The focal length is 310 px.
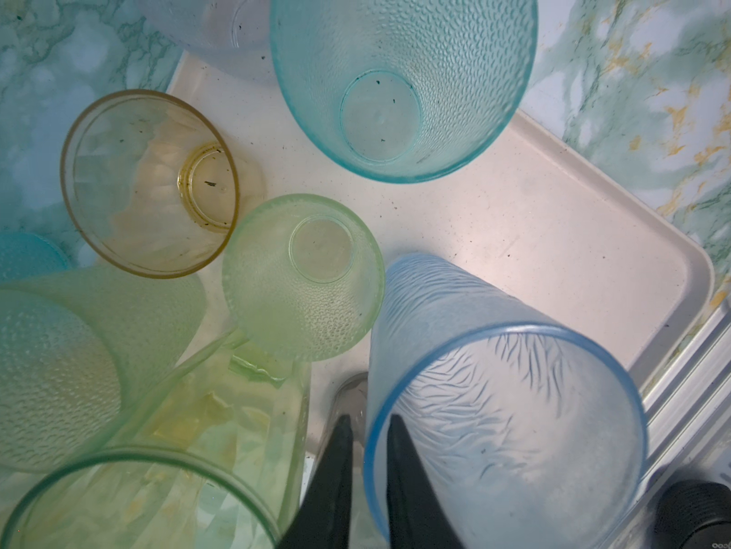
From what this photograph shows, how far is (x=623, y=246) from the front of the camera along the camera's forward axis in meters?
0.220

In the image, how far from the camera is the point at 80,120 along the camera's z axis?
12.2 cm

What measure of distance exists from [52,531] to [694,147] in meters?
0.376

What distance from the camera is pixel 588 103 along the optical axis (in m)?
0.199

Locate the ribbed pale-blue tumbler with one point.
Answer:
[503, 428]

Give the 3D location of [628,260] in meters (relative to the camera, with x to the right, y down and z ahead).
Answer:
(0.192, -0.010, 0.222)

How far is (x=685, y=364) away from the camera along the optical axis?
0.813ft

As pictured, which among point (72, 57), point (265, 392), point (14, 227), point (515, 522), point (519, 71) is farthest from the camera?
point (14, 227)

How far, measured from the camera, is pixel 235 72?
18.7 centimetres

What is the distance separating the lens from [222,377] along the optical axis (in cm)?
13.5

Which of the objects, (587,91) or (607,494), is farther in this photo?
(587,91)

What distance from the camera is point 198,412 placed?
10.9 cm

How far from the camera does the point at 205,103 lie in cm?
19.1

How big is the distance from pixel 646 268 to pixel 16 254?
416mm

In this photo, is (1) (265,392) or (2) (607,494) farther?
(1) (265,392)

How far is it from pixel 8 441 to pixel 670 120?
39.6 cm

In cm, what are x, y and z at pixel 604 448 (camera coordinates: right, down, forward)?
(8.0, 5.4, 10.6)

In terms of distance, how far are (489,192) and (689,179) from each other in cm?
14.6
